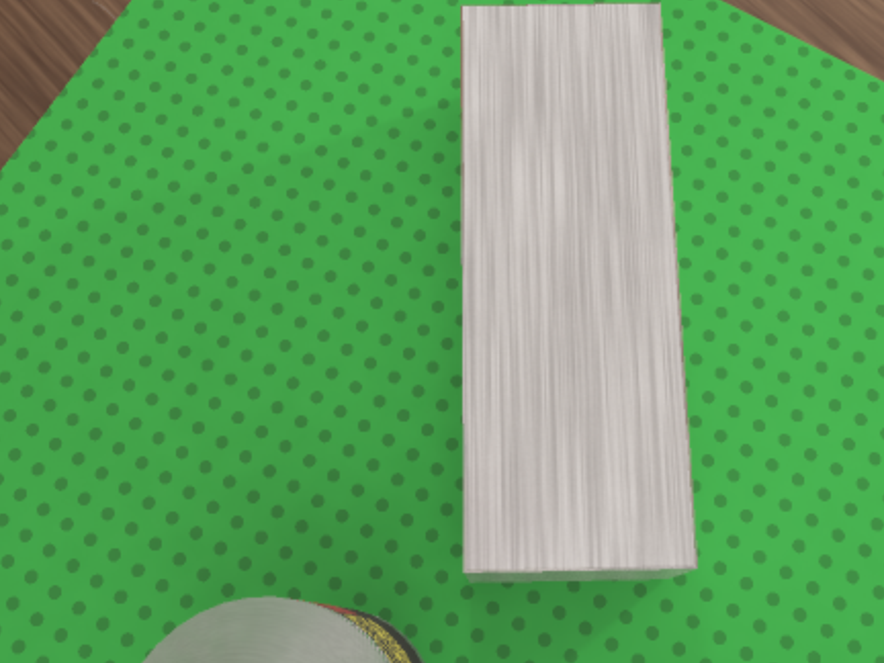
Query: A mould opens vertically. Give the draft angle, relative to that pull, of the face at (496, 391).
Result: 90°
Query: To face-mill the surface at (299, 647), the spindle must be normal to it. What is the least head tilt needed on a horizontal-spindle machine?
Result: 26°
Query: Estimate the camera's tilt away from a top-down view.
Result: 14°
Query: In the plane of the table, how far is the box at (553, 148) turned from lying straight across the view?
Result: 90°
